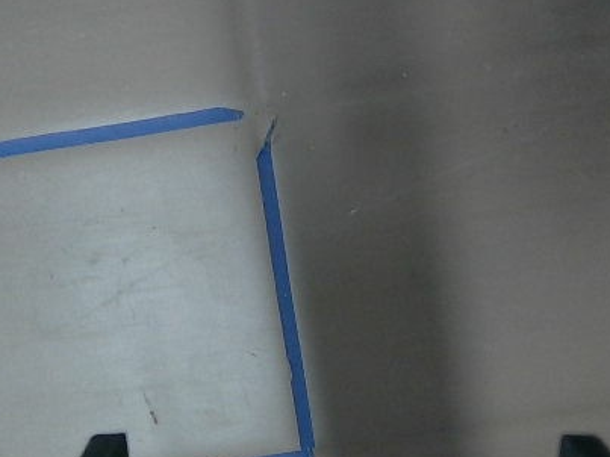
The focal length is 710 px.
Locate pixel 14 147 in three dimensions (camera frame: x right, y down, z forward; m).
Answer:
(-0.183, -0.051, 0.439)

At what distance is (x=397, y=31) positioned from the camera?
0.434 metres

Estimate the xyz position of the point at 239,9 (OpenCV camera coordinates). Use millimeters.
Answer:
(-40, -133, 428)

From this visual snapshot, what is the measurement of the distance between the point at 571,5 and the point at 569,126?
73 mm

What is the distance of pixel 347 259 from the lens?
0.461 metres

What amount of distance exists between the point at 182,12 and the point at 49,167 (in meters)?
0.128

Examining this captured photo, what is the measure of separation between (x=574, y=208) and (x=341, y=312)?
0.537 ft

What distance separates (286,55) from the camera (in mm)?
434

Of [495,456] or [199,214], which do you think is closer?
[199,214]

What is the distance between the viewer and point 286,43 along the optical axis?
17.04 inches

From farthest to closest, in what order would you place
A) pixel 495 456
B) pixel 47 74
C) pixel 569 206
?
pixel 495 456, pixel 569 206, pixel 47 74

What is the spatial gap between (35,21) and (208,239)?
0.170 m

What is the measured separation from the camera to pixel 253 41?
432 millimetres

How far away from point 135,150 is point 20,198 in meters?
0.081

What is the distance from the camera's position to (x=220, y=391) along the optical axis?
47.5cm

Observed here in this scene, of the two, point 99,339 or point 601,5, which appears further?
point 99,339

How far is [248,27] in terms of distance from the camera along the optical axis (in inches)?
16.94

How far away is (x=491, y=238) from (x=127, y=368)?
0.254 meters

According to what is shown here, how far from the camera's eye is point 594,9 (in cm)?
43.5

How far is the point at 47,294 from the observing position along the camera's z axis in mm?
458

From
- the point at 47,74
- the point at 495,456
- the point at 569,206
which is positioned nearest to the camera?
the point at 47,74

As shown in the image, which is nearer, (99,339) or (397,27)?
(397,27)

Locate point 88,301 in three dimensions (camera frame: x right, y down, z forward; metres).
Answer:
(-0.142, 0.048, 0.460)
